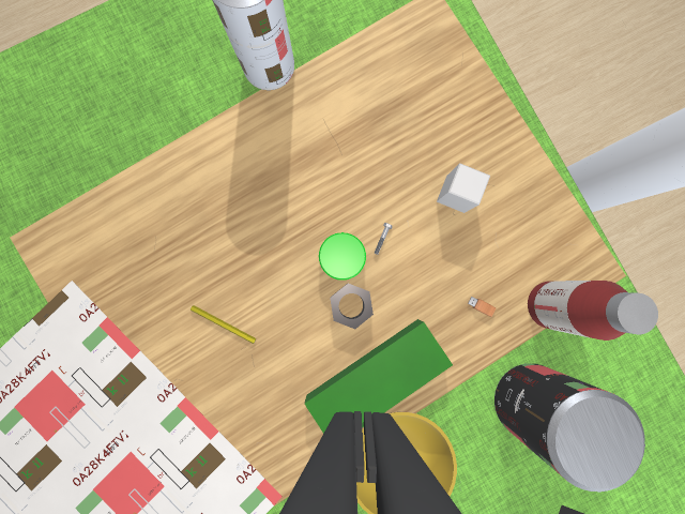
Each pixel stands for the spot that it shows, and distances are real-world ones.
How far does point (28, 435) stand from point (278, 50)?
43.4 cm

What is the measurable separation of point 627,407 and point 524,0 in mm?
1310

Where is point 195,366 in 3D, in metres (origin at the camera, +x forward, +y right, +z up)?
(0.404, -0.145, -0.108)

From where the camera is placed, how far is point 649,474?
405 mm

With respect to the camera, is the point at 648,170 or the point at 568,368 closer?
the point at 568,368

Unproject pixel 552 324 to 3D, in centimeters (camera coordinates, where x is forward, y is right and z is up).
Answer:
(37.7, 19.5, -6.3)

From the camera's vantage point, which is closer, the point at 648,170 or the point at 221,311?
the point at 221,311

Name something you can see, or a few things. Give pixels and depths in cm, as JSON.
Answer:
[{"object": "can", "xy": [572, 426], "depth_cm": 29.9}, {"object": "cylinder", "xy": [341, 256], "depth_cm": 38.7}, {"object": "nut", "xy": [351, 319], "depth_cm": 38.9}, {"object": "bolt", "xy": [382, 237], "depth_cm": 40.9}, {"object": "bottle", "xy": [591, 308], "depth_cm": 31.8}, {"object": "block", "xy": [381, 376], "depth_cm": 37.6}]

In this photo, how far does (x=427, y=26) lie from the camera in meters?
0.430

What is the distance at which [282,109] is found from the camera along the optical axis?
42.2 cm

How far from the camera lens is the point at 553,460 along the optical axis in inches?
11.81

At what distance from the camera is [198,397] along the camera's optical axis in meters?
0.403

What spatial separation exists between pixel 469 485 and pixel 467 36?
1.505ft

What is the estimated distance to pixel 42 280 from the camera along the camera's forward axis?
0.408m

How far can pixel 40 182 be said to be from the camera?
0.415 meters

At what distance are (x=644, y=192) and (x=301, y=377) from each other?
51.2 centimetres

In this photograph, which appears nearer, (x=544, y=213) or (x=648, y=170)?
(x=544, y=213)

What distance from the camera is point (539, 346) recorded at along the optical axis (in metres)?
0.412
